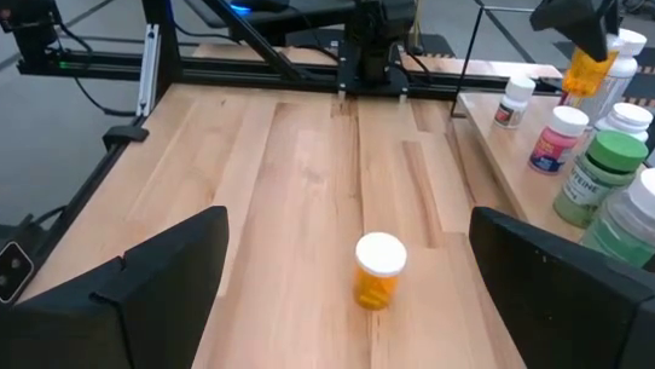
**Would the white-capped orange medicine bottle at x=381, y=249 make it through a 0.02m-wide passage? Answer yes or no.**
no

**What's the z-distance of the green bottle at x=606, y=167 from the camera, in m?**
Its depth is about 0.372m.

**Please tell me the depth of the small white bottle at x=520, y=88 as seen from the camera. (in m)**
Somewhere near 0.531m.

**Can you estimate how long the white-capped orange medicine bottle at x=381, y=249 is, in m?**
Roughly 0.075m at its longest.

